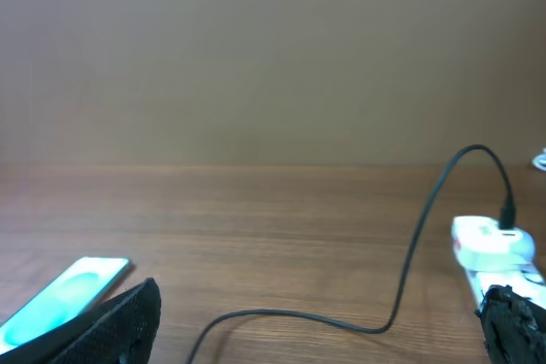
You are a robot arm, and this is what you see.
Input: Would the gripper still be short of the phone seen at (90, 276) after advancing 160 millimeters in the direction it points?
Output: yes
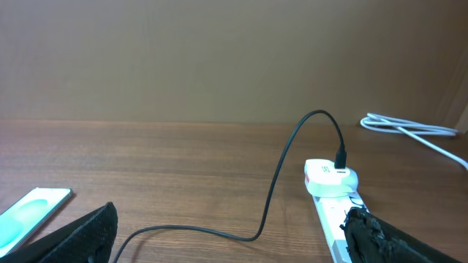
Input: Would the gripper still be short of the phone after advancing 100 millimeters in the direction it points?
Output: yes
